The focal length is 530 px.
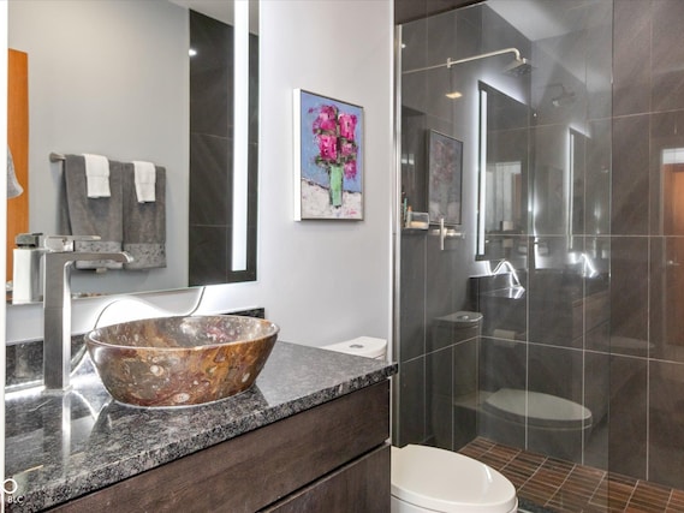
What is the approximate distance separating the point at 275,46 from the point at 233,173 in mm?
495

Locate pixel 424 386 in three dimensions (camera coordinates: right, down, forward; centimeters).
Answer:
(41, 63, 255)

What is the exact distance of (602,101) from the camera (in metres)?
2.25

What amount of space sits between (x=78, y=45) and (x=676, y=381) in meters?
2.80

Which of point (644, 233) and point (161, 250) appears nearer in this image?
point (161, 250)

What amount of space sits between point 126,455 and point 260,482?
0.88 feet

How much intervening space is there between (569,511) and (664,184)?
1601 millimetres

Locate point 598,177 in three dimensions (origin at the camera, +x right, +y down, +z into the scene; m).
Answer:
(1.09, -0.34, 2.23)

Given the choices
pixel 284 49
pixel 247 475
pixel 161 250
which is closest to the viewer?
pixel 247 475

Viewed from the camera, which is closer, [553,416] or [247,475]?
[247,475]

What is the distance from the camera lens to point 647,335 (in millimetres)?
2587

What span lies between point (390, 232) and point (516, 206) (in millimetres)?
597

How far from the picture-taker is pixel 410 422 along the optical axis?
2514 millimetres

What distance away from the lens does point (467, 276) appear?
2.54 meters

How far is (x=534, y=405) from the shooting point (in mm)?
2469

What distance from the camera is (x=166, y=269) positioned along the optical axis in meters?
1.45

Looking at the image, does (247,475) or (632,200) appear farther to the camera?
(632,200)

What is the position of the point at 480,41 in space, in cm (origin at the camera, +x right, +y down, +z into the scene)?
(64, -100, 243)

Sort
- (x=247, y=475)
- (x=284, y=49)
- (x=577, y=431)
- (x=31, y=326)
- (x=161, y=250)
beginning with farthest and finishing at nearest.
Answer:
(x=577, y=431) → (x=284, y=49) → (x=161, y=250) → (x=31, y=326) → (x=247, y=475)

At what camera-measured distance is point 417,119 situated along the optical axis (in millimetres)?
2455

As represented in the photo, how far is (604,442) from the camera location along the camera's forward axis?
7.96 feet

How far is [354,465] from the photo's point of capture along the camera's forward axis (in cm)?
115

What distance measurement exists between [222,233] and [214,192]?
13cm
